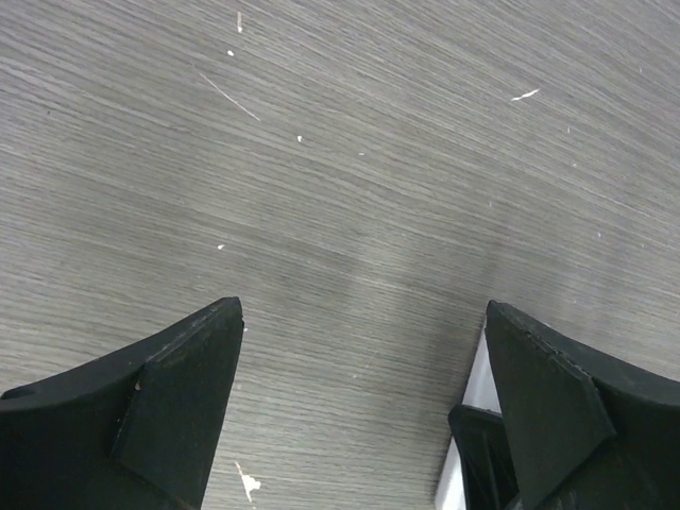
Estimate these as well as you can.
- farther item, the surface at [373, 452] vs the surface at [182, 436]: the surface at [373, 452]
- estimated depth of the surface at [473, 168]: 0.29 meters
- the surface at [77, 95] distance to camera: 0.22 meters
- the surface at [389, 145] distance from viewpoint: 0.27 meters
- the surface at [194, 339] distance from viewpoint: 0.11 meters
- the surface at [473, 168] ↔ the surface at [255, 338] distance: 0.17 meters
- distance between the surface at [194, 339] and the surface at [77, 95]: 0.17 meters
